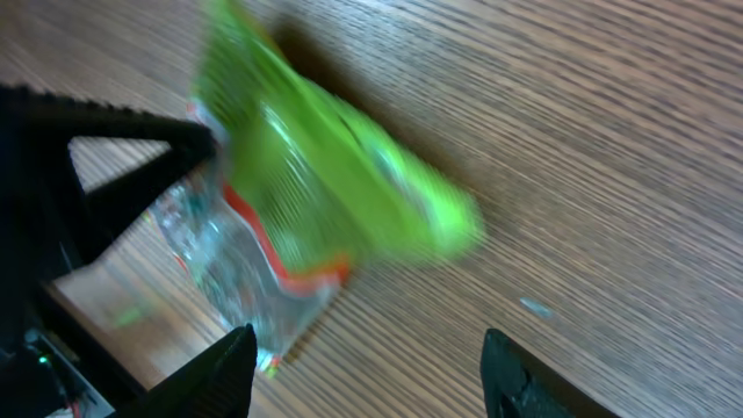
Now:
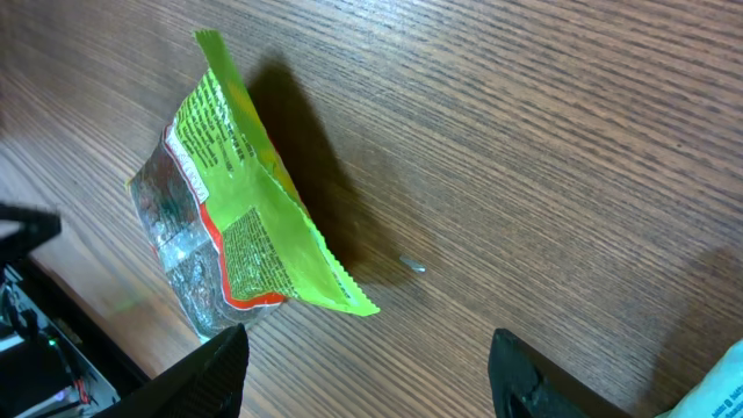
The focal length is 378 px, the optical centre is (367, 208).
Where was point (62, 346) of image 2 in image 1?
[54, 364]
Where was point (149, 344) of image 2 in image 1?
[158, 362]
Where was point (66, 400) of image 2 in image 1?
out of view
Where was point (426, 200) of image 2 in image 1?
[568, 237]
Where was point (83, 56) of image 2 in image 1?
[110, 35]
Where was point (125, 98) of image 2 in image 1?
[164, 88]
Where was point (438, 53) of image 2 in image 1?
[616, 68]
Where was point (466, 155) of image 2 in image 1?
[633, 189]
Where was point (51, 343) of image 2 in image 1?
[42, 359]
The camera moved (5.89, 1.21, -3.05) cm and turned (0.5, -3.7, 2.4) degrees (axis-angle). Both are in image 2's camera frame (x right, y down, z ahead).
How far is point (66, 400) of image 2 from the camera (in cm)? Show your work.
In image 1: out of view, so can't triangulate
Depth ~ 36.9 cm
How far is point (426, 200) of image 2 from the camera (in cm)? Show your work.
In image 1: (568, 237)
Lens distortion: small
Without the rotation = (568, 237) rotated by (-0.5, 3.7, -2.4) degrees = (602, 232)
Shift in x = 602 - 426 = 176 px
Pixels from centre = 602 - 367 = 235 px
Depth = (focal length * move right - pixels from centre * move ahead) / shift = (378 * 5.89 - 235 * (-3.05)) / 176 = (2226.42 - (-716.75)) / 176 = 2943.17 / 176 = 16.7 cm
